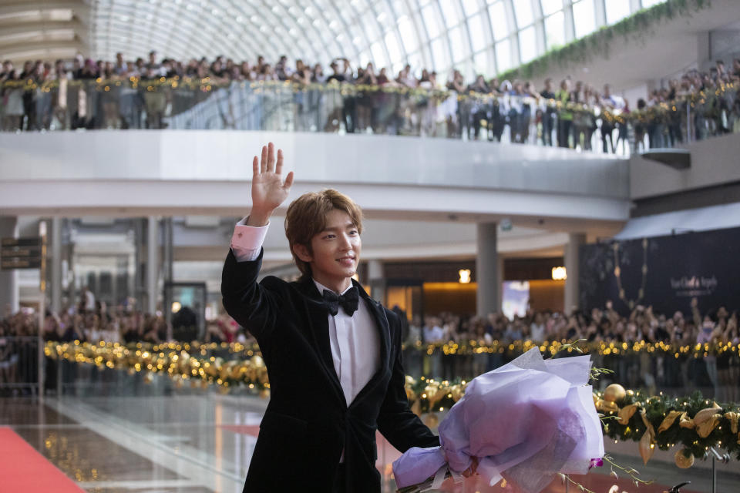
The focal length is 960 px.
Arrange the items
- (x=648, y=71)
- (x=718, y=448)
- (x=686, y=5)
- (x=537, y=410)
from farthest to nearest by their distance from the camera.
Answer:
(x=648, y=71) → (x=686, y=5) → (x=718, y=448) → (x=537, y=410)

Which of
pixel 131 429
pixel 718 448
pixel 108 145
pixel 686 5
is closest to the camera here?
pixel 718 448

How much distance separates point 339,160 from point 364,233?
1207 cm

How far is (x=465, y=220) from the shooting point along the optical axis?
70.3 feet

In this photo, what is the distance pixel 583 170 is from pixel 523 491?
693 inches

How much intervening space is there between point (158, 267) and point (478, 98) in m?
23.0

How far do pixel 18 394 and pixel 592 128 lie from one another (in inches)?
477

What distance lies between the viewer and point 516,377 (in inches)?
95.7

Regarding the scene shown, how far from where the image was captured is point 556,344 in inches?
599

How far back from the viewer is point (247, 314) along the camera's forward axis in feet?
8.26

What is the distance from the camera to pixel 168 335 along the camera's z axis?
18.9 m

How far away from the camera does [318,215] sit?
105 inches

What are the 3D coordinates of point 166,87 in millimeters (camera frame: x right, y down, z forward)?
(-3660, -2868, 17297)

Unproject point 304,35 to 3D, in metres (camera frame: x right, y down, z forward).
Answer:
(-2.98, -9.58, 43.47)

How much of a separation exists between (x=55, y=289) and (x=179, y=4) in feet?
56.0

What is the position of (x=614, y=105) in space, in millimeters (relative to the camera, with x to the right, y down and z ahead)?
(4976, -2876, 19516)

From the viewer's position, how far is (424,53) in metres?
34.8

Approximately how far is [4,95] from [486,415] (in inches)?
663

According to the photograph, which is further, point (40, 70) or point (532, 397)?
point (40, 70)

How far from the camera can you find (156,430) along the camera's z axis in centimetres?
1047

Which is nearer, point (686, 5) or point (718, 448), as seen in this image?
point (718, 448)

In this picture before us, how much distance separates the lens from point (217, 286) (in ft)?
156

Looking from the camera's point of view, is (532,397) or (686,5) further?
(686,5)
